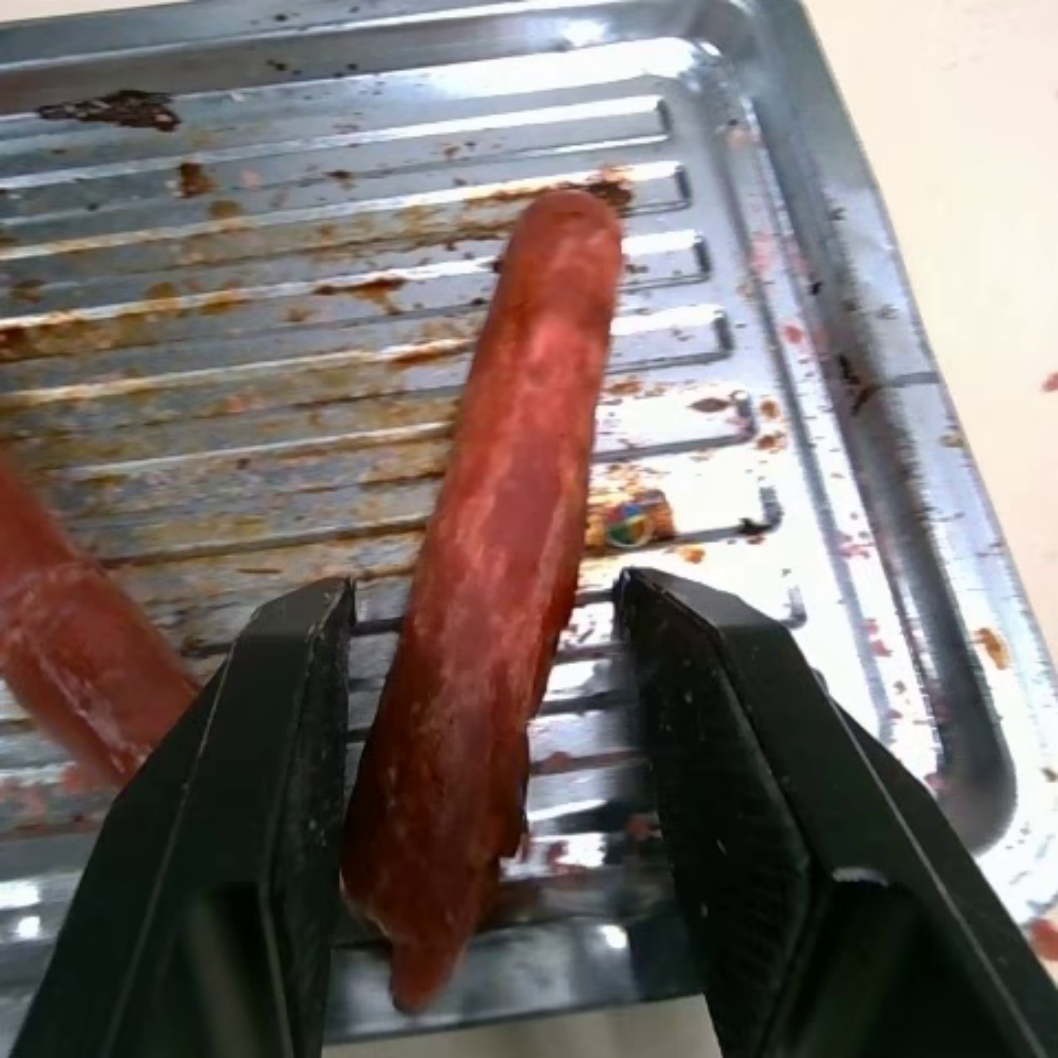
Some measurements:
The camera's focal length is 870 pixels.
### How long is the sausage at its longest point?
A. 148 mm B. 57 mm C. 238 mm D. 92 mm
D. 92 mm

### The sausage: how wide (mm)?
17 mm

